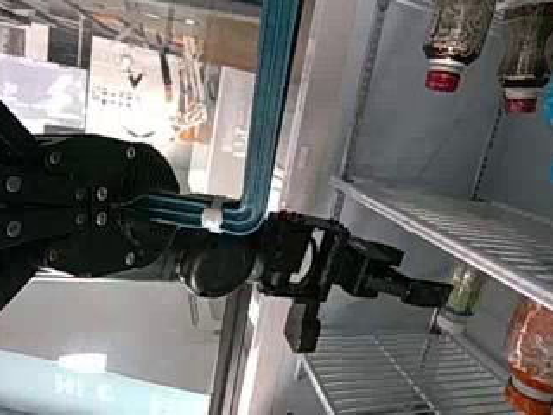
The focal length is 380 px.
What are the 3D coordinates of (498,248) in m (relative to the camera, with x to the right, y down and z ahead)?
(0.210, 0.038, 0.342)

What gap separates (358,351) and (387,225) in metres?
0.23

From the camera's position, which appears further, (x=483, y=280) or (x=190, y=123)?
(x=190, y=123)

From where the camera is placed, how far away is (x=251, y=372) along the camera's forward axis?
0.66m

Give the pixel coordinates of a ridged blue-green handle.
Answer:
(268, 104)

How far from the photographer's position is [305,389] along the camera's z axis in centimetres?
70.6

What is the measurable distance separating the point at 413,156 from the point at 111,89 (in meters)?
0.52

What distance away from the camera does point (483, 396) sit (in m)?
0.59

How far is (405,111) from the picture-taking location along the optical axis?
0.61 meters

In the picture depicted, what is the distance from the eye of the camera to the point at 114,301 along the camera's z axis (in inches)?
27.68

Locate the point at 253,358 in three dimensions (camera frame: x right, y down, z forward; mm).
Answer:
(-40, 263, 654)

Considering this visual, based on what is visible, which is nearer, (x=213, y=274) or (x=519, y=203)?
(x=213, y=274)

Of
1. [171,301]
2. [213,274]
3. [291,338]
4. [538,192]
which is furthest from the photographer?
[171,301]

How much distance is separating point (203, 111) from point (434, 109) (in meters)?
0.40

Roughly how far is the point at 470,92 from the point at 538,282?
49.5cm

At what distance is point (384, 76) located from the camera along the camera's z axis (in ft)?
1.92

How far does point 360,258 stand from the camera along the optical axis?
45.4 cm

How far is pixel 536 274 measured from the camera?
0.946 feet
